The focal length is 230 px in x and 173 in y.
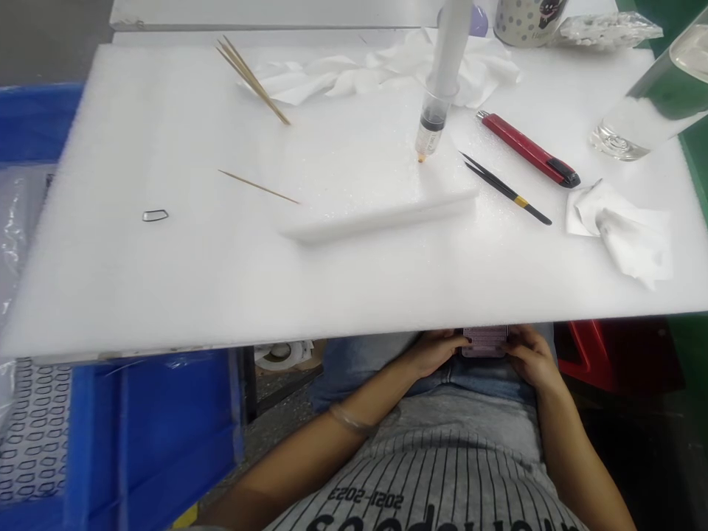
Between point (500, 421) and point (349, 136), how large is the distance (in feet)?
1.38

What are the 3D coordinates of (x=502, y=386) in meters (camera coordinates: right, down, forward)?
(0.191, 0.223, 0.273)

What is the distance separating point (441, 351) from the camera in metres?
0.28

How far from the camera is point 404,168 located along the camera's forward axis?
0.17 meters

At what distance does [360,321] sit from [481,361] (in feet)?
0.80

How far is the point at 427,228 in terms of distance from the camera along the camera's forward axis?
0.20 meters

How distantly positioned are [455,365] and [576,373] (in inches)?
17.22

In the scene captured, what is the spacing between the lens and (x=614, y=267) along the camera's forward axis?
13.6 cm

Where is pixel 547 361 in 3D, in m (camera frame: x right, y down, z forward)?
(0.233, 0.167, 0.232)

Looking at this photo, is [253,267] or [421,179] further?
[253,267]

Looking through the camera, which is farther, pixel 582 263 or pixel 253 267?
pixel 253 267

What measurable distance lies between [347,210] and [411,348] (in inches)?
9.66

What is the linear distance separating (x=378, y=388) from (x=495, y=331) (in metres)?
0.18

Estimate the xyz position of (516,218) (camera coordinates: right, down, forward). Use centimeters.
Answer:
(13.8, -5.8, 17.5)

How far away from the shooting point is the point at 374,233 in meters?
0.22

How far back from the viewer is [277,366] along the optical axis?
0.84m

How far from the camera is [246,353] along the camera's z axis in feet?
1.81

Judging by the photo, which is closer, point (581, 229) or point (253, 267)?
point (581, 229)

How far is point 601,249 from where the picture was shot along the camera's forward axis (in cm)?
14.2

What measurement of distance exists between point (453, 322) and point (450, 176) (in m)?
0.15

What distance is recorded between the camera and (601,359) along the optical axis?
350mm
